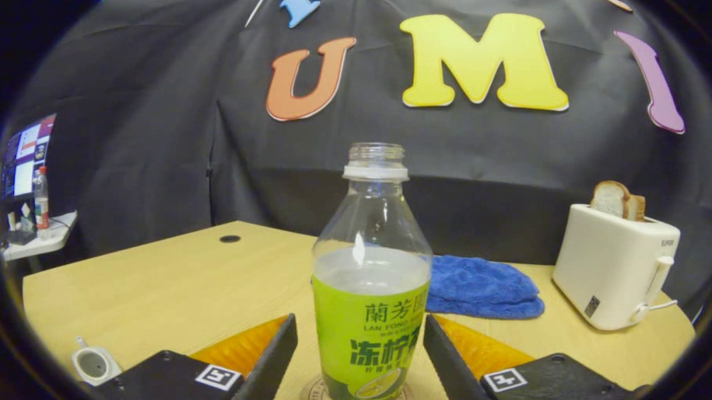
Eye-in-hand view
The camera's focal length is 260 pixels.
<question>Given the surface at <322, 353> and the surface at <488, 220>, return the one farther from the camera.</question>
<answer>the surface at <488, 220></answer>
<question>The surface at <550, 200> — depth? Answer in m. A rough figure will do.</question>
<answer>0.36 m</answer>
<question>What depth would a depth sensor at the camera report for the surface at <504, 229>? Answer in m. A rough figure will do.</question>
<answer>0.42 m</answer>
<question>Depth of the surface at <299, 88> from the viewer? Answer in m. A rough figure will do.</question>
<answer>0.68 m</answer>
